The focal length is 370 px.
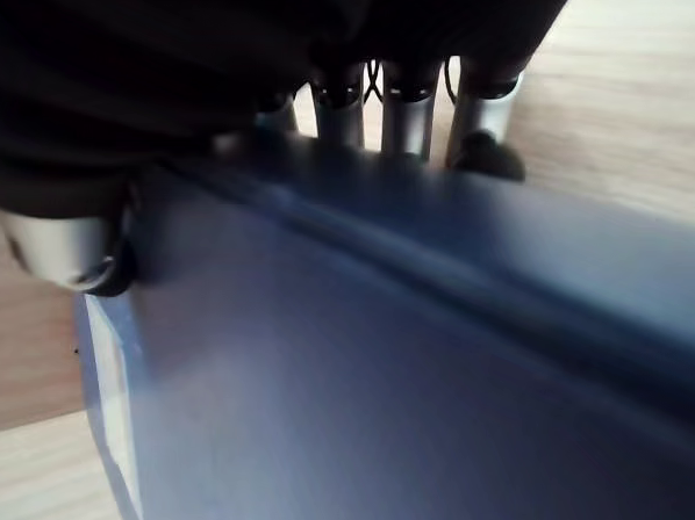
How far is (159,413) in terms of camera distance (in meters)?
0.102

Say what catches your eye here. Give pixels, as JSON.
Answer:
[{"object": "folder", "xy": [432, 375]}]

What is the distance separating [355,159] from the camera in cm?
7.1

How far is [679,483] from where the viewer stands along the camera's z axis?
0.108 feet

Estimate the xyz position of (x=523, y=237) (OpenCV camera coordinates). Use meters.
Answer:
(0.022, -0.003, 0.049)

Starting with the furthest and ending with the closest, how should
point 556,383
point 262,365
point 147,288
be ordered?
point 147,288 > point 262,365 > point 556,383

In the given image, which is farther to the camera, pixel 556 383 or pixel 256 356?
pixel 256 356

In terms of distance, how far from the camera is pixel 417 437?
1.90 inches

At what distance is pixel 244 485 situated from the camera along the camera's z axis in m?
0.079

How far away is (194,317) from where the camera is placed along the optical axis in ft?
0.264

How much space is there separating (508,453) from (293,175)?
0.166ft

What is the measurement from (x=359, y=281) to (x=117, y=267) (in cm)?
7.3

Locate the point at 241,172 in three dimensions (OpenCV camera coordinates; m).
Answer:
(-0.019, -0.016, 0.066)

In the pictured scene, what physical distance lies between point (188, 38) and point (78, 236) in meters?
0.051

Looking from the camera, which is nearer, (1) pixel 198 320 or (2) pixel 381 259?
(2) pixel 381 259

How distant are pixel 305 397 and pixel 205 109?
5.2cm

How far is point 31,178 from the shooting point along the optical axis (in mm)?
63

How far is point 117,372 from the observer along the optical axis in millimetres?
147
